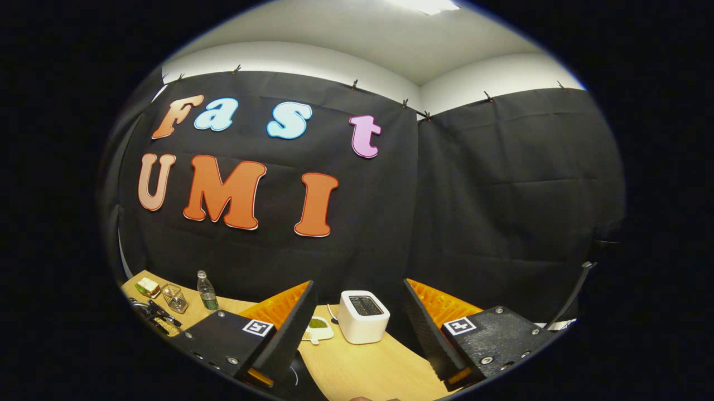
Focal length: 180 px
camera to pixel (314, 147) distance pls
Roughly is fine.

697mm

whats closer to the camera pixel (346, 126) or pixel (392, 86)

Pixel (346, 126)

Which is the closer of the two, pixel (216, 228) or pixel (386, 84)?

Pixel (216, 228)

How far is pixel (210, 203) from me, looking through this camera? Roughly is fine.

540mm

